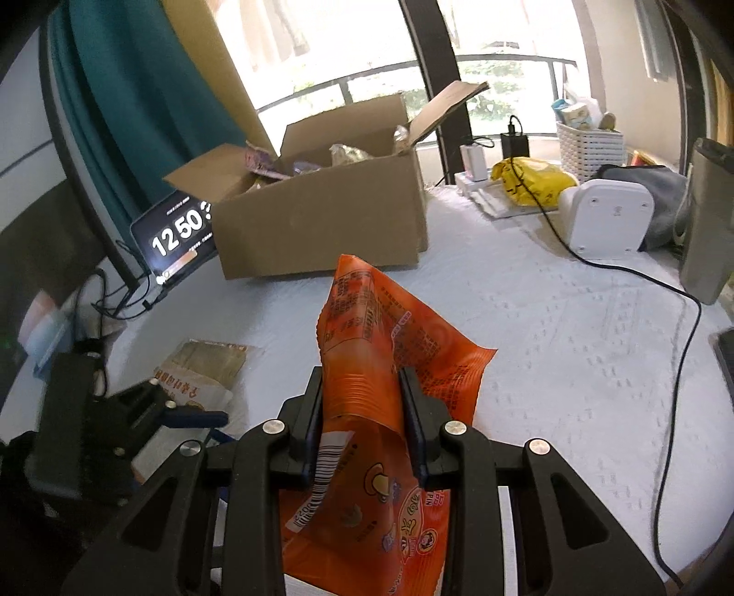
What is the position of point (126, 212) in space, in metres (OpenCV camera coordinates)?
(-0.595, -0.226, 0.503)

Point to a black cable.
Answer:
(679, 292)

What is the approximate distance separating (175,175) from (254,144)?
21.9cm

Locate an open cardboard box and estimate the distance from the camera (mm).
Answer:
(321, 210), 290 mm

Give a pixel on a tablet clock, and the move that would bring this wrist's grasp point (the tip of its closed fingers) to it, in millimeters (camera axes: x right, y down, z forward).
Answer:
(176, 239), offset (-384, -165, 356)

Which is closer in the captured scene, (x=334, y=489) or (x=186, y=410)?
(x=334, y=489)

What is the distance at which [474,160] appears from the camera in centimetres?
37.6

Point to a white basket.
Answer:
(590,147)

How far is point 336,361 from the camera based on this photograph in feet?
0.326

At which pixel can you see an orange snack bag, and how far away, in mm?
(381, 330), 113 mm

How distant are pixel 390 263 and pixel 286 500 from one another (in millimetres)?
256

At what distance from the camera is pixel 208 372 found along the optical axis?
0.832ft

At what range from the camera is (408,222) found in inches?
10.86

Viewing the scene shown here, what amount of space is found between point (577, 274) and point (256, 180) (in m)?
0.485

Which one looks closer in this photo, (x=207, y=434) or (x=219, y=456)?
(x=219, y=456)

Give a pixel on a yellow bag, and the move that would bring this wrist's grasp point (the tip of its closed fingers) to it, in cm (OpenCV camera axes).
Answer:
(531,181), offset (20.0, -17.9, 14.2)

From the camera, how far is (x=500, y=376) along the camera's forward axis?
0.189m

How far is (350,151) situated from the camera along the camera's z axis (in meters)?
0.349

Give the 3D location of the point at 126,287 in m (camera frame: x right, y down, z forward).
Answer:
(-0.614, -0.036, 0.549)

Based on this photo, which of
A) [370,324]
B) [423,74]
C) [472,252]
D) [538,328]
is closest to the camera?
[370,324]

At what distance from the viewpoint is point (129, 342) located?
0.385 m

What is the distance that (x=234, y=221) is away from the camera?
321 millimetres

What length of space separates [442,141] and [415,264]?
1.175 feet
